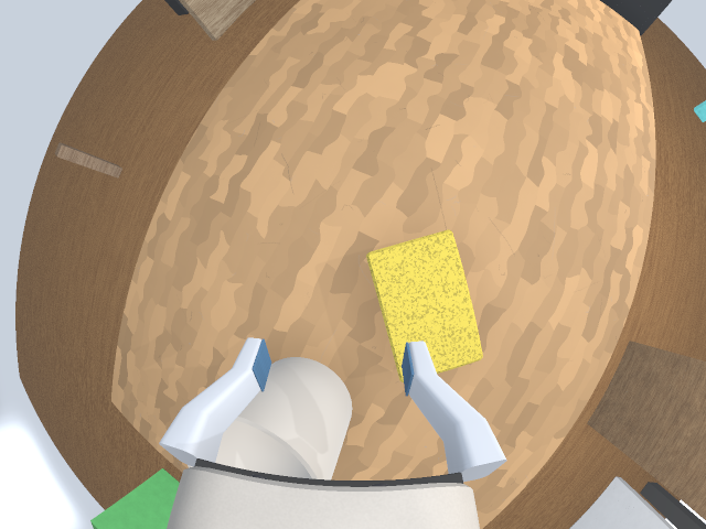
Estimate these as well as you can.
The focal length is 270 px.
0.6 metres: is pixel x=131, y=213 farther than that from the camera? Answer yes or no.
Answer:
yes
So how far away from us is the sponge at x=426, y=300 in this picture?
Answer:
I'd say 17.8 centimetres.
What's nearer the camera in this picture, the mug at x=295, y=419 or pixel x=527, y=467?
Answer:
The mug at x=295, y=419 is closer to the camera.
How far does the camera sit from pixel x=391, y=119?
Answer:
Estimated at 22.1 centimetres.
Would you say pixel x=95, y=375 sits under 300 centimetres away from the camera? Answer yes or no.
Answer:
yes
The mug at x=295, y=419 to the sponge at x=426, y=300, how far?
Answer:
It comes to 11.1 centimetres.
